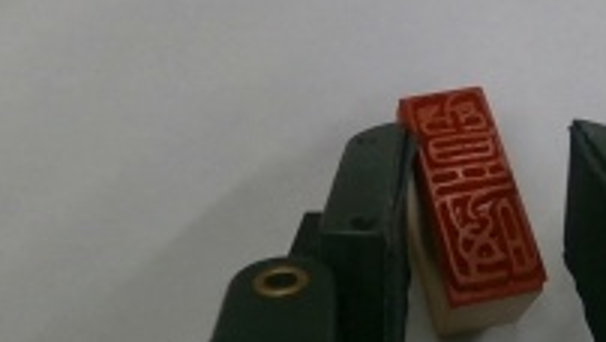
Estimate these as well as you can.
- can see the small wooden seal stamp: YES
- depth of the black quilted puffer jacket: not in view
- sensor-to-spot at pixel <175, 277> distance: 118 millimeters
